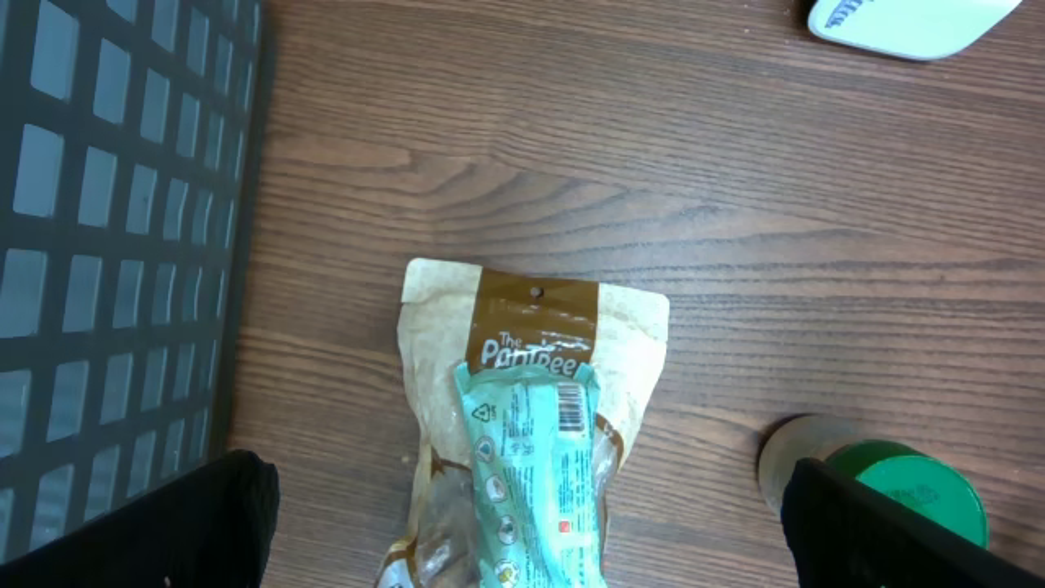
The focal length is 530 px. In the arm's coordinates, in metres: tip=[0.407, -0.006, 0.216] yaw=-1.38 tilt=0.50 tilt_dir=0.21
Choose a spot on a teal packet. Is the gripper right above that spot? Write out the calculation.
Teal packet: pixel (528, 405)
Going straight down, the gripper lands at: (524, 374)
Gap right in the image ≈ 0.001 m
Gap up in the image ≈ -0.015 m
Image right, in the arm's axes = (cos(yaw), sin(yaw)) = (cos(-1.38), sin(-1.38)) = (0.190, -0.982)
Image up, in the arm's axes = (-sin(yaw), cos(yaw)) = (0.982, 0.190)
Move = gap right × image right + gap up × image up = 0.001 × (0.190, -0.982) + (-0.015) × (0.982, 0.190) = (-0.015, -0.004) m
Target = tip + move = (0.407, -0.006) + (-0.015, -0.004) = (0.392, -0.010) m
Distance to move = √((-0.015)² + (-0.004)²) = 0.016 m
Lined up (within 0.02 m)? 0.016 < 0.02, so yes
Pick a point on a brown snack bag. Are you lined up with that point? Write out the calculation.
Brown snack bag: pixel (492, 319)
Going straight down, the gripper lands at: (524, 374)
Gap right in the image ≈ -0.019 m
Gap up in the image ≈ 0.028 m
Image right, in the arm's axes = (cos(yaw), sin(yaw)) = (cos(-1.38), sin(-1.38)) = (0.190, -0.982)
Image up, in the arm's axes = (-sin(yaw), cos(yaw)) = (0.982, 0.190)
Move = gap right × image right + gap up × image up = -0.019 × (0.190, -0.982) + 0.028 × (0.982, 0.190) = (0.024, 0.024) m
Target = tip + move = (0.407, -0.006) + (0.024, 0.024) = (0.431, 0.018) m
Distance to move = √(0.024² + 0.024²) = 0.034 m
Lined up (within 0.02 m)? 0.034 ≥ 0.02, so no
